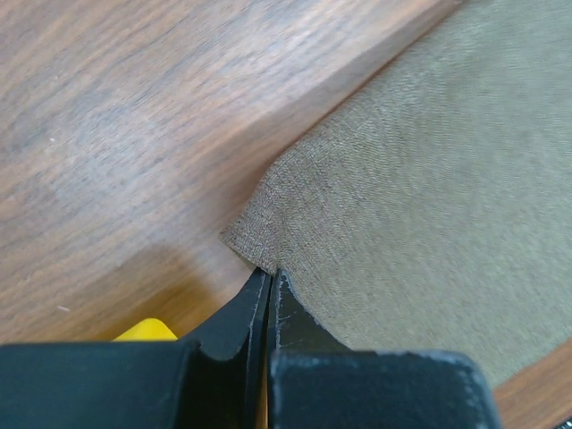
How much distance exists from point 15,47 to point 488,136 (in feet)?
0.80

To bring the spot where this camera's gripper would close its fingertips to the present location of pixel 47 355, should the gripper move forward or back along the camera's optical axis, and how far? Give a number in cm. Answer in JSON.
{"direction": "back", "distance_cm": 11.5}

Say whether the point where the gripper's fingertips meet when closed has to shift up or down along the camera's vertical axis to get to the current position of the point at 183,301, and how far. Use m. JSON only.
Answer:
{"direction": "down", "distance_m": 0.024}

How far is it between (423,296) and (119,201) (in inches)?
7.35

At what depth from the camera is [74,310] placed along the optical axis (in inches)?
7.53

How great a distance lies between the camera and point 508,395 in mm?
260

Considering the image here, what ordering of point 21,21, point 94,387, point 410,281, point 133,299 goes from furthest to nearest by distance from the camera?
point 410,281, point 133,299, point 21,21, point 94,387

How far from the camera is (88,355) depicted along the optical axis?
0.108 feet

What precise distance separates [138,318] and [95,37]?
0.15 metres

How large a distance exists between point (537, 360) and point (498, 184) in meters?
0.14

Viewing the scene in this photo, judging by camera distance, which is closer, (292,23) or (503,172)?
(292,23)

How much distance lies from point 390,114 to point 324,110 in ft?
0.12

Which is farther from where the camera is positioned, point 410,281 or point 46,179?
point 410,281

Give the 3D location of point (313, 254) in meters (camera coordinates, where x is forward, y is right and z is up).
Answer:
(0.198, 0.012, -0.021)

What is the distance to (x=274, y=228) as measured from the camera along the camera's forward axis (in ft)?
0.60

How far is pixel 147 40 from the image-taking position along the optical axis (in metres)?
0.16

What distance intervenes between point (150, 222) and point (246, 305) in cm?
10.9

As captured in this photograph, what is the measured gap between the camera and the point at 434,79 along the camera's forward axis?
18.4 centimetres

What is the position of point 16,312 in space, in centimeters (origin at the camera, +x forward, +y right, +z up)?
(18.7, -14.9, -5.1)

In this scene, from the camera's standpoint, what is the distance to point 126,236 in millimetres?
185

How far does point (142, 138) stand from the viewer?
0.17 m

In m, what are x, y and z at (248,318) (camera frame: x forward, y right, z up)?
(0.089, -0.011, -0.026)

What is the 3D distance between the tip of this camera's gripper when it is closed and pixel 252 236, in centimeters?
3.3

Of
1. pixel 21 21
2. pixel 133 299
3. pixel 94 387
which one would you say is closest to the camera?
pixel 94 387

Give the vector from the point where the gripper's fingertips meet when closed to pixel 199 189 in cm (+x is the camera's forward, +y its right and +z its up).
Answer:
(3.6, -4.1, 3.9)

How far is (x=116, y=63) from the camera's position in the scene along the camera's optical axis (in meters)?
0.16
